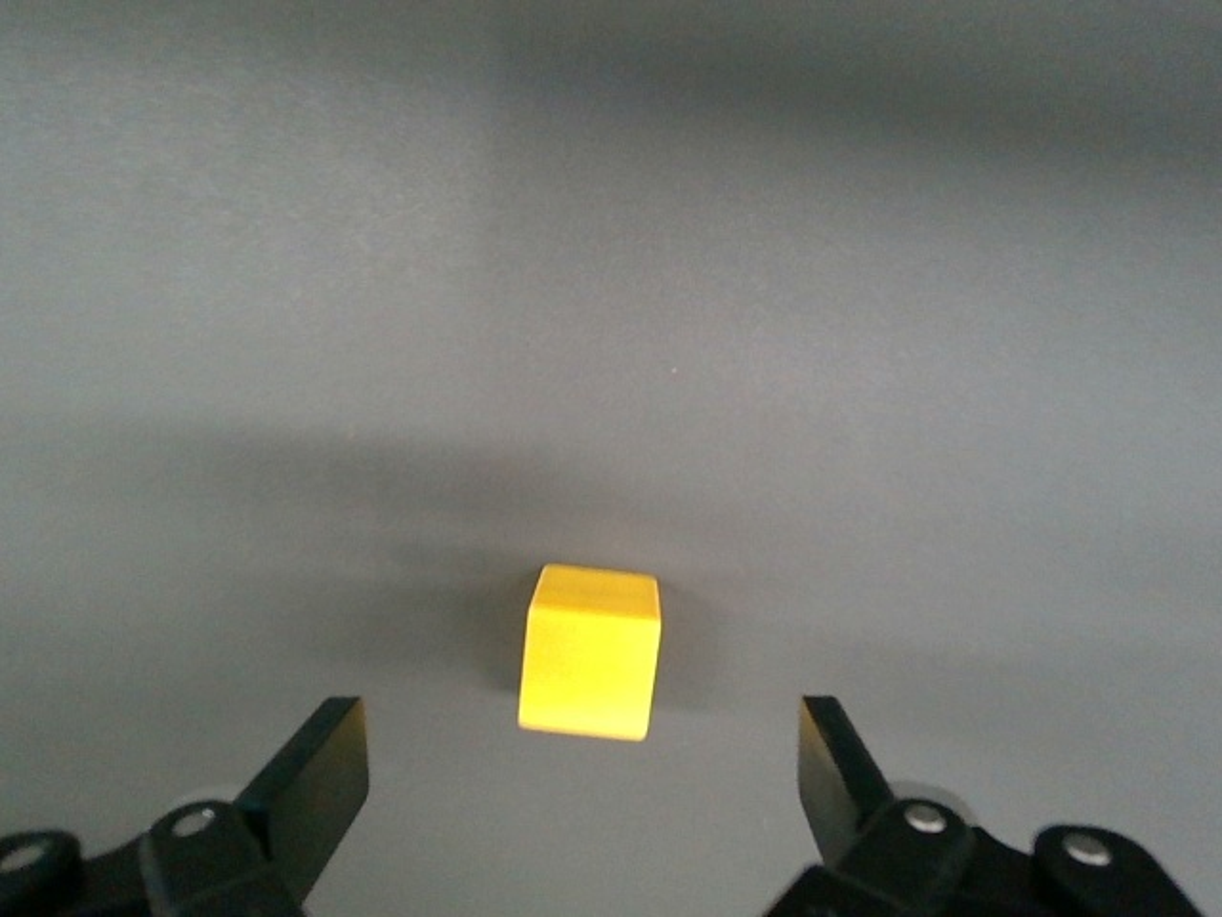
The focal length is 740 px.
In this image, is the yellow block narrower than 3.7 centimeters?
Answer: no
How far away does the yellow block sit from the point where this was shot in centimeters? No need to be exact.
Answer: 27 centimeters
